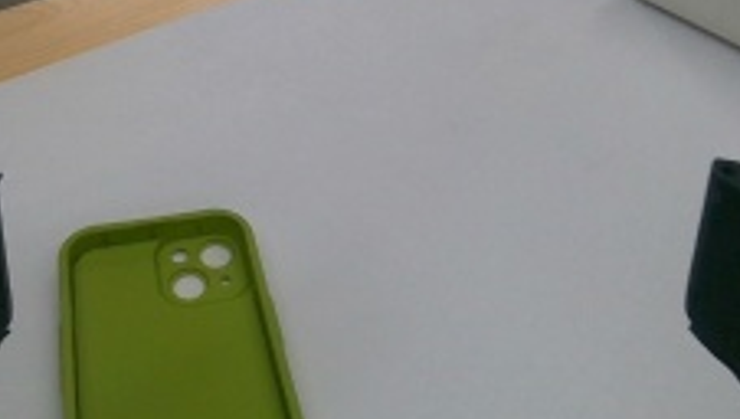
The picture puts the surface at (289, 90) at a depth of 0.364 m.
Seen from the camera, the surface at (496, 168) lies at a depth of 0.347 m.
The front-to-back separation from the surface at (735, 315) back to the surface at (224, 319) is 0.183 m.
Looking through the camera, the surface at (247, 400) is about 0.246 m away.
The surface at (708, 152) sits 0.377 m from the camera.
